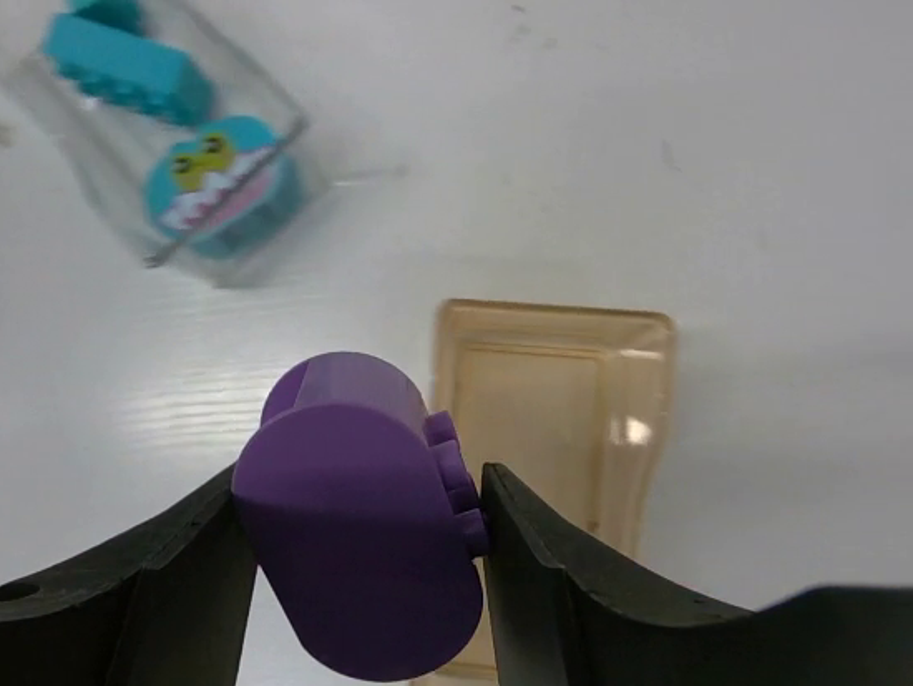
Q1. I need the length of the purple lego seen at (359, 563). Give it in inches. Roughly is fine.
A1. 3 inches

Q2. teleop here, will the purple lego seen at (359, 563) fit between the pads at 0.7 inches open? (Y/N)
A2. N

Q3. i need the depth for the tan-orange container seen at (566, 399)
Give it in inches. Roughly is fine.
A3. 11 inches

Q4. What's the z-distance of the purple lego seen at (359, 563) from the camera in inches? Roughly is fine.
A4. 5 inches

